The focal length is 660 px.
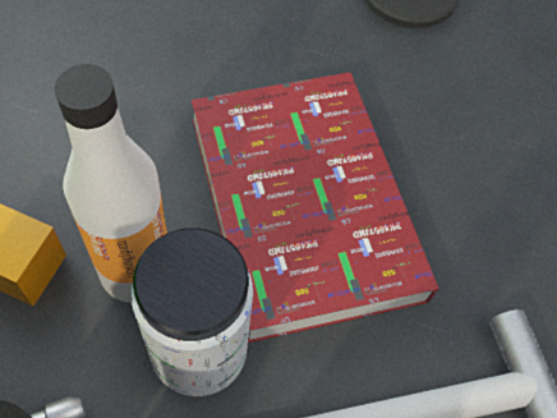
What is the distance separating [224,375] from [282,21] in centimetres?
38.5

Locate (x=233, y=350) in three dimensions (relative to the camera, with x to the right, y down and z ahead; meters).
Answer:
(-0.029, 0.091, 0.420)

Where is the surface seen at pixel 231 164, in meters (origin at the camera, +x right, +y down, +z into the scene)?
(-0.040, -0.038, 0.555)

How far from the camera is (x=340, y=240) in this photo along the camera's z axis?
1.732 feet

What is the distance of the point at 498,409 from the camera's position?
0.484m

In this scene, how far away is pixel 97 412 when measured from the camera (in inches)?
18.77

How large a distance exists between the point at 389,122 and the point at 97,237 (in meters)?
0.318

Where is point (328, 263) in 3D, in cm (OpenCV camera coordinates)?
(3.9, 4.3, 51.7)

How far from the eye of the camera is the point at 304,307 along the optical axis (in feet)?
1.634

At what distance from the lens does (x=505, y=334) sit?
0.510m

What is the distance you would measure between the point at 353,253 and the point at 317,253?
1.11 inches

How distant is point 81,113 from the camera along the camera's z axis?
12.93 inches

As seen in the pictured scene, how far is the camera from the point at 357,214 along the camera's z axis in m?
0.541

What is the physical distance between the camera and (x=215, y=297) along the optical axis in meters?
0.379

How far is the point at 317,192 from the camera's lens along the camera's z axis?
0.548 metres
